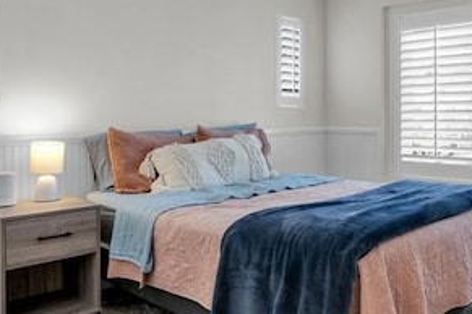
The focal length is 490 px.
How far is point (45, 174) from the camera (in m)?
2.836
